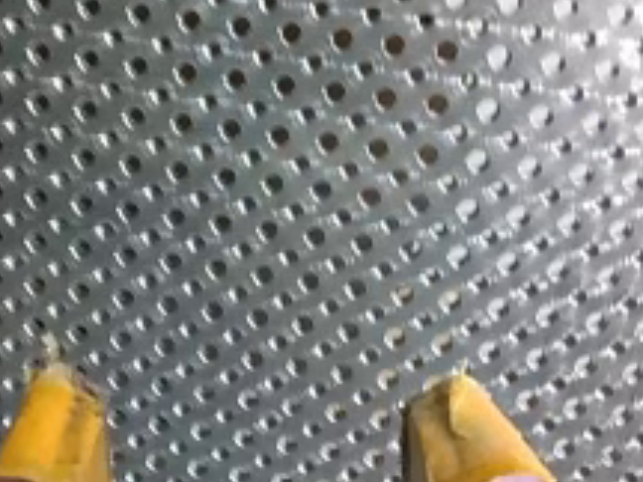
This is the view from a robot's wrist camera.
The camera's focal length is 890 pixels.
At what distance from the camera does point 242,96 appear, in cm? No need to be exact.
36 cm
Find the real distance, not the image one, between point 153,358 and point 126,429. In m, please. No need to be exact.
0.04 m
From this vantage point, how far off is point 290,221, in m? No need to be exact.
0.38 m
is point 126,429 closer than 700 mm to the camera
Yes
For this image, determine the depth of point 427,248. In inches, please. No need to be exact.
15 in
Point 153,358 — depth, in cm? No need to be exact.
40 cm
